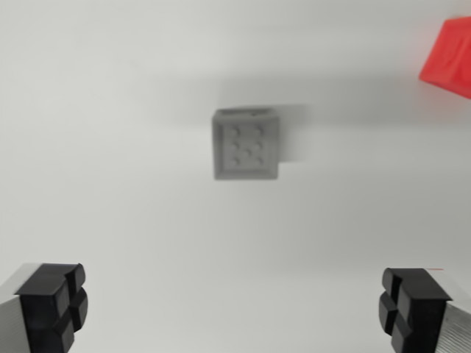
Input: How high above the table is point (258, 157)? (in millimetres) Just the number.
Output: 49
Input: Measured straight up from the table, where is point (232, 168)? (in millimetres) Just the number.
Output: 50
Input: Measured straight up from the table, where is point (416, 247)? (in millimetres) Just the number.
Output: 0
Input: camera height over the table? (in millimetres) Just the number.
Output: 354
